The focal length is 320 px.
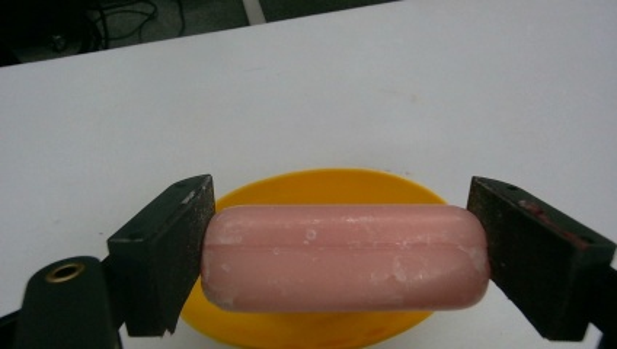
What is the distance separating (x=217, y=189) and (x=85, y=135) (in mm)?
108

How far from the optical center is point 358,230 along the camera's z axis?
80mm

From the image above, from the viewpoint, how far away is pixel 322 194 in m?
0.15

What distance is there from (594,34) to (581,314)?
1.194 feet

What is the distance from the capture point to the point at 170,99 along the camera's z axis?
0.24 m

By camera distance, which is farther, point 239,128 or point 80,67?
point 80,67

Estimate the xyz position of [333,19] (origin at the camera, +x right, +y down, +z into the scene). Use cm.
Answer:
(2.4, -14.8, 30.0)

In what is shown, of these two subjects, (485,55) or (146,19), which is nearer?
(485,55)

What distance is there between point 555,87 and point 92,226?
36.3cm

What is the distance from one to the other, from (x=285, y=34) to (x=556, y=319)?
0.28 meters

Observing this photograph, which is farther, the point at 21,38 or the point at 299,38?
the point at 21,38

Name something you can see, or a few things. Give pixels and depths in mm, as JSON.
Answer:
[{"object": "pink soap bar", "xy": [342, 258], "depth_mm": 78}, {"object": "yellow bowl", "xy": [320, 191], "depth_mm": 154}]

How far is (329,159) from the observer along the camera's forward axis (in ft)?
0.72

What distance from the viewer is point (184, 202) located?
7.9 centimetres

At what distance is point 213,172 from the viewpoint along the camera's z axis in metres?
0.21

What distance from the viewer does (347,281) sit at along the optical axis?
0.250 ft

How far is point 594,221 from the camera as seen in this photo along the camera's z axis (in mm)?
204

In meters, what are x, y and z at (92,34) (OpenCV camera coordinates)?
(-0.910, -0.593, 1.318)
